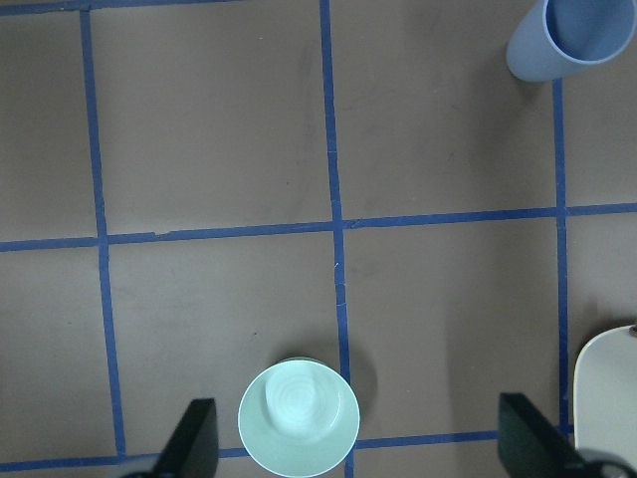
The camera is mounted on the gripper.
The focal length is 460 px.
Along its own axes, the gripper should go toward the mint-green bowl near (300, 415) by 3.7 centimeters to the left and 16.5 centimeters down.
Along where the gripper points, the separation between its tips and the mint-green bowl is 32.2 centimeters.
